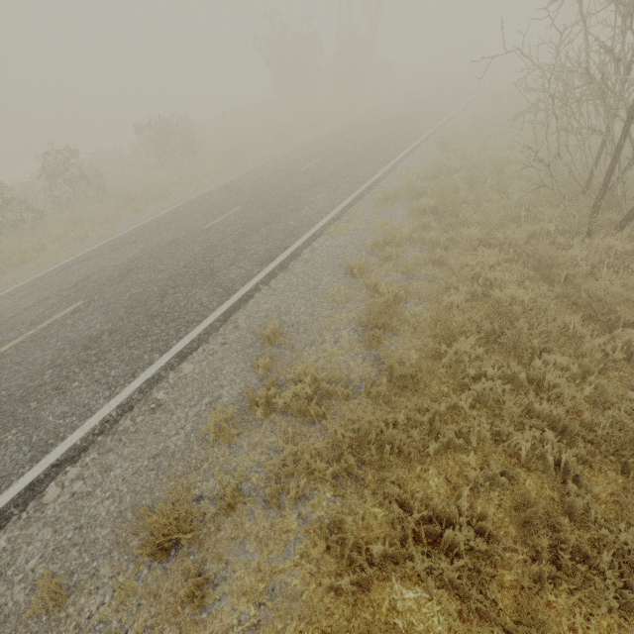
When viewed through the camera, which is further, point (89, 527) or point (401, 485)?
point (89, 527)

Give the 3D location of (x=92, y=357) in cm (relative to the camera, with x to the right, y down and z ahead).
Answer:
(-419, 75, 593)

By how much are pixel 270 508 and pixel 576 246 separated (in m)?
7.15

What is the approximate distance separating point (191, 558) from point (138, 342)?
4.03 metres

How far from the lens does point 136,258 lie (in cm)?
916

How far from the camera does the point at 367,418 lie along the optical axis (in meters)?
3.73

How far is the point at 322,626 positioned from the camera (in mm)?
2908

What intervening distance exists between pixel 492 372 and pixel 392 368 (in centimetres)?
136

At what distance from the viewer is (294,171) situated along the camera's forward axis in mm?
13695

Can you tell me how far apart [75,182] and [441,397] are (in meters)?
19.3

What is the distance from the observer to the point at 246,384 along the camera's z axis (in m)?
5.09

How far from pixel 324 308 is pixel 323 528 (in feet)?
12.7

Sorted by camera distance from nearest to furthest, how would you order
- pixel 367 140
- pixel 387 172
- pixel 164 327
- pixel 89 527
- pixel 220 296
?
pixel 89 527 → pixel 164 327 → pixel 220 296 → pixel 387 172 → pixel 367 140

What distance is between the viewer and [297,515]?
3533mm

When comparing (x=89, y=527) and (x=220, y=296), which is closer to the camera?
(x=89, y=527)

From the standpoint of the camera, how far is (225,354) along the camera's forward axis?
5.74 meters

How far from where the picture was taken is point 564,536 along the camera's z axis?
2.96 metres

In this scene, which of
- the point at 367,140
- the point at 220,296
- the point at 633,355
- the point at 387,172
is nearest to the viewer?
the point at 633,355

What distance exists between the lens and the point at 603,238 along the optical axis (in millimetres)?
5859

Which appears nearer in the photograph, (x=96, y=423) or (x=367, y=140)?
(x=96, y=423)
